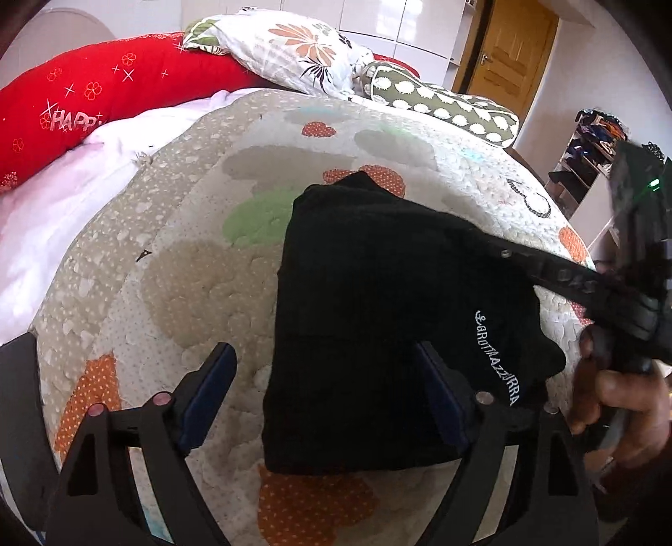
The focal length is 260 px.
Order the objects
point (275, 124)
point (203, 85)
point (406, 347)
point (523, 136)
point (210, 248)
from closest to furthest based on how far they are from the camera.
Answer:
1. point (406, 347)
2. point (210, 248)
3. point (275, 124)
4. point (203, 85)
5. point (523, 136)

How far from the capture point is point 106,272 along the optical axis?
0.492 feet

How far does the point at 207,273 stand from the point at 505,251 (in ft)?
0.650

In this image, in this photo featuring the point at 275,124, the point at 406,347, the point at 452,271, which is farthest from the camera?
the point at 275,124

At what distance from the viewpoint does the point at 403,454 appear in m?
0.090

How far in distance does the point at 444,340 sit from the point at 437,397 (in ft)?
0.162

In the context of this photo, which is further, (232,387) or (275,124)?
(275,124)

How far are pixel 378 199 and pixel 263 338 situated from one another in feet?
0.392

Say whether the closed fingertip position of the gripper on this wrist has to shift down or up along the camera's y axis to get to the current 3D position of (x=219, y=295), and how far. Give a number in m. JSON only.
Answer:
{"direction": "up", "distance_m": 0.022}

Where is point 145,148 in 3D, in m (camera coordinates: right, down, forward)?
(-0.263, -0.186, 0.281)

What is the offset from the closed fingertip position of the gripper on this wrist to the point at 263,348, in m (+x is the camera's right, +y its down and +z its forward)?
(-0.034, 0.007, 0.011)

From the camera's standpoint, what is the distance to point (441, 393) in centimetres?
7.8

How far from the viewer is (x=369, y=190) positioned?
179 mm

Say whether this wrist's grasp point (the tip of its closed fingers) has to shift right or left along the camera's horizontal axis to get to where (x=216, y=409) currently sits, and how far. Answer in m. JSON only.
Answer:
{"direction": "left", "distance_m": 0.041}

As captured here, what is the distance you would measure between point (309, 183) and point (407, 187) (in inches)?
4.32

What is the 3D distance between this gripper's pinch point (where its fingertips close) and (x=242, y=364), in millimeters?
48

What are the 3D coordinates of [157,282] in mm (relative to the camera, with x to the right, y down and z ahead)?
(-116, 5, 155)

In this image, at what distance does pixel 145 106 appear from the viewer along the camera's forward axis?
1.132ft

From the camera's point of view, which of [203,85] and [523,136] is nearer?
[203,85]

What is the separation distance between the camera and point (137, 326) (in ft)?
0.437

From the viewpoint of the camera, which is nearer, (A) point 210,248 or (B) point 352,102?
(A) point 210,248

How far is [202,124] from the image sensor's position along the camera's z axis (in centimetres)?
30.3

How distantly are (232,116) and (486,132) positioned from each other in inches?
22.09

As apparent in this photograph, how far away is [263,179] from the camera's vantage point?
241 millimetres

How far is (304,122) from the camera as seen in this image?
0.327m

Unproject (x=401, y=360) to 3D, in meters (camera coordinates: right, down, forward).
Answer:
(0.036, 0.040, 0.113)

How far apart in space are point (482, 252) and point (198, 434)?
0.184 meters
